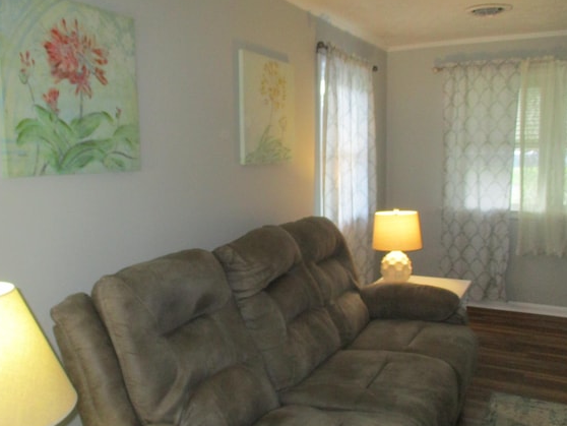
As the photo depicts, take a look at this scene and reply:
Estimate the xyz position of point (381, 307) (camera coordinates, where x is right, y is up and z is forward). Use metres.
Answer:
(0.57, -0.55, 3.16)

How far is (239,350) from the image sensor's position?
81.5 inches

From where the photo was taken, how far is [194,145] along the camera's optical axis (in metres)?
2.55

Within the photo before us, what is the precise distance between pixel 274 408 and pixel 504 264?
11.0ft

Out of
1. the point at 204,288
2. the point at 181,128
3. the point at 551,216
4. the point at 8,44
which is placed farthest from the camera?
the point at 551,216

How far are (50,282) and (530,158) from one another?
407 cm

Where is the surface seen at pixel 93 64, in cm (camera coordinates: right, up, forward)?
(-69, 54, 198)

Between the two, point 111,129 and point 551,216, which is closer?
point 111,129

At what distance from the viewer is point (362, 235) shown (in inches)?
170

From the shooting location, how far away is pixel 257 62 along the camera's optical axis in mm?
2944

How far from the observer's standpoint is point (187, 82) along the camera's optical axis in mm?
2488

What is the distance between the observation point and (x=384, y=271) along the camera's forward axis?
356 centimetres

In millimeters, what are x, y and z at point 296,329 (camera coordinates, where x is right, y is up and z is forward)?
(58, -532, 2452)

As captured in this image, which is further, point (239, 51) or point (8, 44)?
point (239, 51)

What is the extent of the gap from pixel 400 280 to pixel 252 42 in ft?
5.75

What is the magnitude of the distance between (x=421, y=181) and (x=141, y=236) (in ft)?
11.4

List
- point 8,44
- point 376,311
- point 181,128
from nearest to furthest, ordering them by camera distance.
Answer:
point 8,44 < point 181,128 < point 376,311

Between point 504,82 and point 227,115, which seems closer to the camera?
point 227,115

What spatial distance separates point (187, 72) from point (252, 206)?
2.78 ft

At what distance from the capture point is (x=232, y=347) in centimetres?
204

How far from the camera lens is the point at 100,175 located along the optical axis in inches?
80.6

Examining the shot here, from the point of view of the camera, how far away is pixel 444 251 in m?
5.02

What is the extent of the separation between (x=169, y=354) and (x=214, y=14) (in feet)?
5.48
